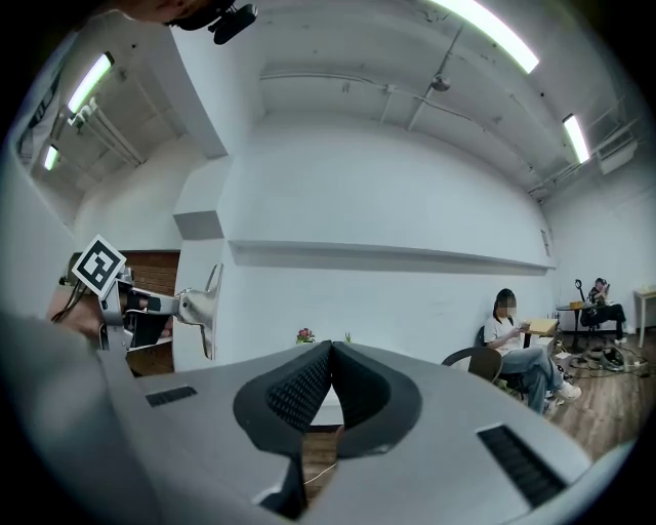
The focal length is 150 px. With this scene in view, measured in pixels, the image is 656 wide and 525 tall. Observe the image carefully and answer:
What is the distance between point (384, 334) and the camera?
1.123 meters

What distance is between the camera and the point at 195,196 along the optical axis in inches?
34.50

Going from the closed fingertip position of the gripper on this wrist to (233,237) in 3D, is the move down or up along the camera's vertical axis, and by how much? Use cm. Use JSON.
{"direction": "up", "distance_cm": 26.0}

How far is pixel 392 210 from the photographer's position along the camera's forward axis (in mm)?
1160

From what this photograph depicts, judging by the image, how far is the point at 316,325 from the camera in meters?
1.102

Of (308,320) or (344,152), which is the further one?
(344,152)

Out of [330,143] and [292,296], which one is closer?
[292,296]

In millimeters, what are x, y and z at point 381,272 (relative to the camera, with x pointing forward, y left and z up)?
(1219, -420, -55)

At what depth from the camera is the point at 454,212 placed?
122.7 cm

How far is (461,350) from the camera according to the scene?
1103mm

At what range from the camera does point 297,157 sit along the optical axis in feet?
3.962

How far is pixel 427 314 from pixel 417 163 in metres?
1.489

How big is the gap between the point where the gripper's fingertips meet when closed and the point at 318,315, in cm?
106.3

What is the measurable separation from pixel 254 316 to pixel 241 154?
1.394 m

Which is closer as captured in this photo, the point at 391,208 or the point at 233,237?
the point at 233,237

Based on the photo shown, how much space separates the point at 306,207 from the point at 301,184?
0.761 ft

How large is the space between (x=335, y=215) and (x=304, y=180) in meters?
0.405

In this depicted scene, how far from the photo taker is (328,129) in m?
1.321

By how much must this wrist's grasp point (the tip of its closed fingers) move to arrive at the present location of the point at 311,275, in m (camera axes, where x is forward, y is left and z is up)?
(1.067, 0.136, -0.022)

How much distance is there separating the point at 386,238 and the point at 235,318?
1.313 m

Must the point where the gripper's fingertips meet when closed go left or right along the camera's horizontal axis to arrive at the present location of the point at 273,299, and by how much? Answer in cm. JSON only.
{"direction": "left", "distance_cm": 42.1}

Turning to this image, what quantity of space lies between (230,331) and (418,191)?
6.558ft

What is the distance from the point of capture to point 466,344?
1149 millimetres

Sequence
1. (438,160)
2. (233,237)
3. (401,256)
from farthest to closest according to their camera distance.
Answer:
(438,160)
(401,256)
(233,237)

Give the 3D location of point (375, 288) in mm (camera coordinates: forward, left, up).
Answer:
(1188, -361, -183)

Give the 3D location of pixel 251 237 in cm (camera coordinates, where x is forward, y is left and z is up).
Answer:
(103.3, 56.0, 20.1)

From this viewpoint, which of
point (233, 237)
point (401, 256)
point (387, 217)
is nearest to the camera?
point (233, 237)
